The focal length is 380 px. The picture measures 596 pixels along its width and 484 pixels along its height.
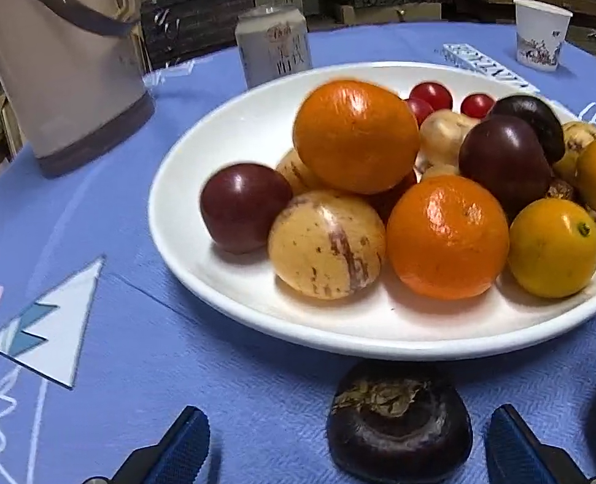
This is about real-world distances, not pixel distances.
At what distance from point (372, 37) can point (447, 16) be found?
0.95 m

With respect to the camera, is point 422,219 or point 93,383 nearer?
point 422,219

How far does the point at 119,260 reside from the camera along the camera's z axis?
21.2 cm

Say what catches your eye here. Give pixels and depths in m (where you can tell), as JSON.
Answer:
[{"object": "beige thermos jug", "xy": [54, 42]}, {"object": "drink can", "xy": [274, 45], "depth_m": 0.301}, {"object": "paper cup", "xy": [541, 33], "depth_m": 0.321}, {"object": "white plate", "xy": [239, 312], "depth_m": 0.113}]

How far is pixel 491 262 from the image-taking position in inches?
4.57

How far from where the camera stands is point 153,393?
0.14 meters

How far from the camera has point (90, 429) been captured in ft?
0.44

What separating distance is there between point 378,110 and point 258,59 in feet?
0.77

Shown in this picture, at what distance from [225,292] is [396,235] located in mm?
64

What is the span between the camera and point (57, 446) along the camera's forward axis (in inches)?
5.09

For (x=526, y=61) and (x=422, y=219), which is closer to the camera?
(x=422, y=219)

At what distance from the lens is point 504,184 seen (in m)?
0.13

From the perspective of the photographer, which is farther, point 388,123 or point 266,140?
point 266,140

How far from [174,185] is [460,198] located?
0.466ft

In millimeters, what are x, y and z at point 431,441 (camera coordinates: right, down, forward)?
(37, 55, 90)

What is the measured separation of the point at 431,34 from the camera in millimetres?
473

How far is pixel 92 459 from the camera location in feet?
0.40

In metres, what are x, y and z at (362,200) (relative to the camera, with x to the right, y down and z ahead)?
(0.023, -0.016, 0.138)
